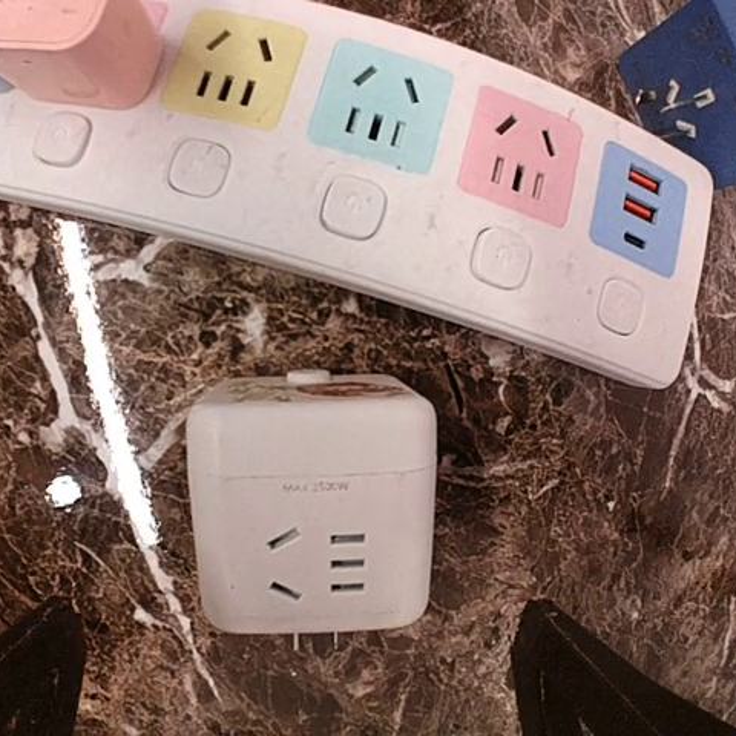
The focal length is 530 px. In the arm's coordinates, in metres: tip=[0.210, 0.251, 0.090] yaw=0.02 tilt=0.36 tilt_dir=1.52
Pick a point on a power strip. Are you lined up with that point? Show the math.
Power strip: at (284, 123)
Where the gripper would land: (300, 588)
Error right in the picture ≈ -0.003 m
Error up in the picture ≈ 0.113 m
Picture right, in the arm's axes = (cos(yaw), sin(yaw)) = (cos(0.02), sin(0.02)) = (1.000, 0.020)
Picture up, in the arm's axes = (-sin(yaw), cos(yaw)) = (-0.020, 1.000)
Move = error right × picture right + error up × picture up = -0.003 × (1.000, 0.020) + 0.113 × (-0.020, 1.000) = (-0.005, 0.113) m
New position = tip + move = (0.210, 0.251) + (-0.005, 0.113) = (0.205, 0.364) m
Length of the move = √((-0.005)² + 0.113²) = 0.113 m
Lined up (within 0.02 m)? 0.113 ≥ 0.02, so no
